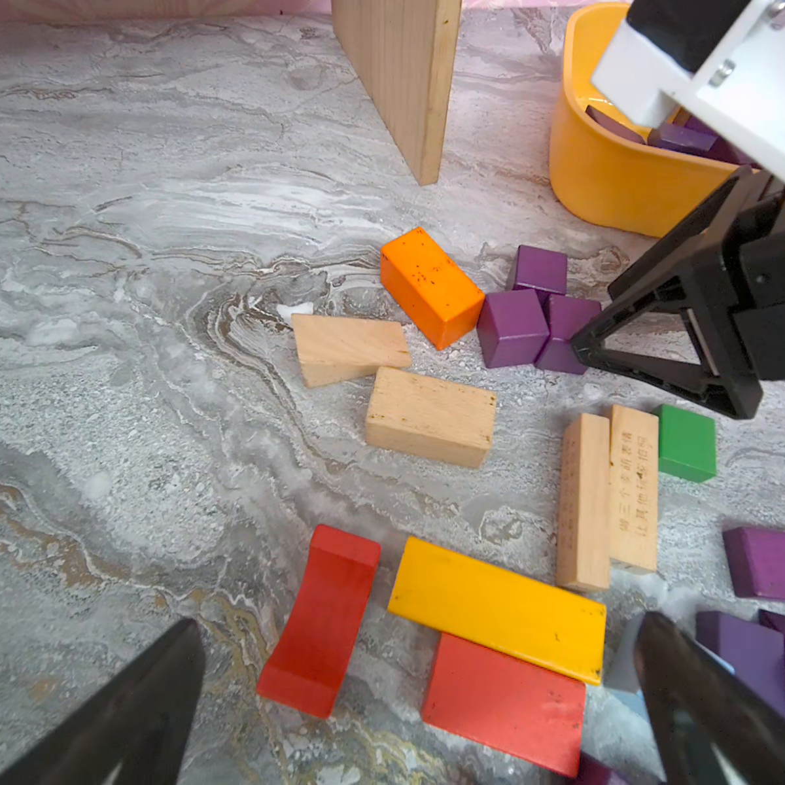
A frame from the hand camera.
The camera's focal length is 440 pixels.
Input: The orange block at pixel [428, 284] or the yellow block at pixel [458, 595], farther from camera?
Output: the orange block
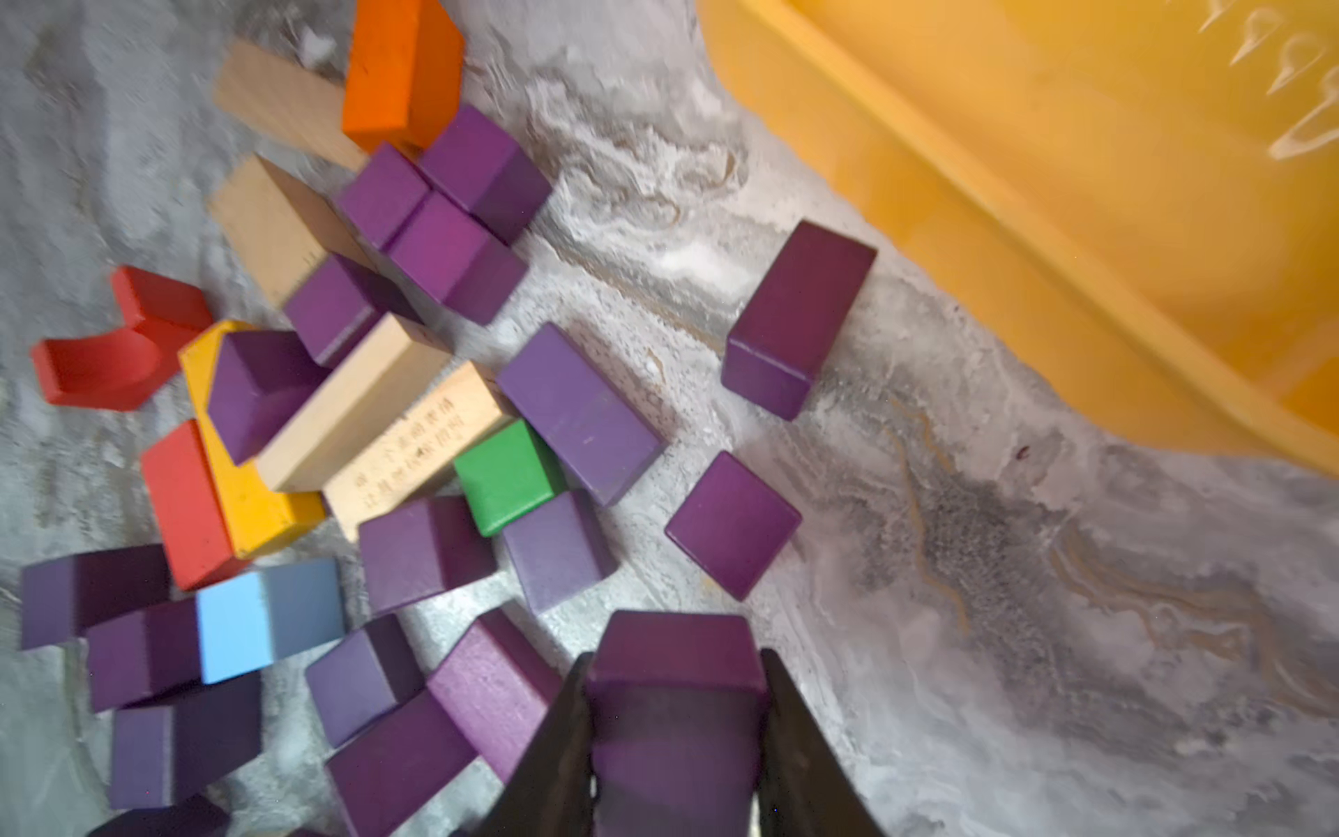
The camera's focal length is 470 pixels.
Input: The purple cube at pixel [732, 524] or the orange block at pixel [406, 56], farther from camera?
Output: the orange block
